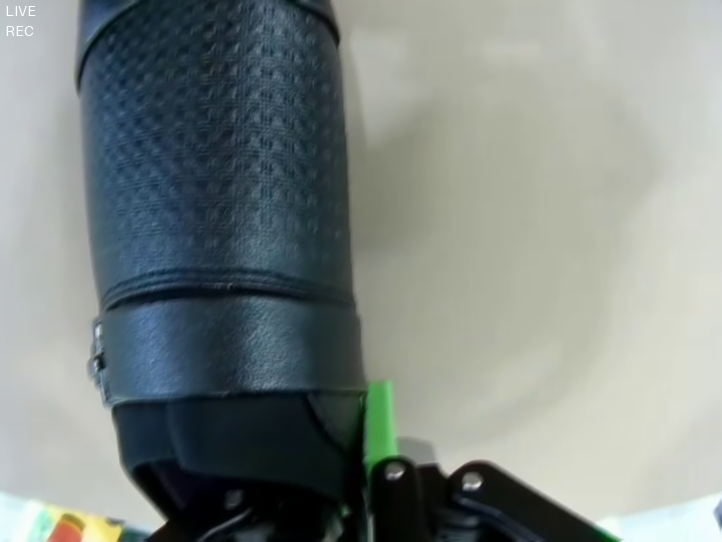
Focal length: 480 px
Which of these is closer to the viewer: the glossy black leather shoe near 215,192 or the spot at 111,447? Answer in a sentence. The closer one is the glossy black leather shoe near 215,192.
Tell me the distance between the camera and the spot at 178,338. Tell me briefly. It's roughly 3.8 inches from the lens.
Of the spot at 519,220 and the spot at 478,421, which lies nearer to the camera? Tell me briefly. The spot at 519,220 is nearer the lens.
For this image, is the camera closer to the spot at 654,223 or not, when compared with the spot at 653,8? No
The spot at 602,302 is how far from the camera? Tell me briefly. 7.4 inches, roughly.
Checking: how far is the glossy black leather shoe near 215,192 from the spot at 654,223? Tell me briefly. Somewhere around 6.6 inches.
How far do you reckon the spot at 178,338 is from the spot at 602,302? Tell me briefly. ~6.6 inches
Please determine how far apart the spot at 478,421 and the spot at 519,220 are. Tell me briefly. About 4.0 inches.
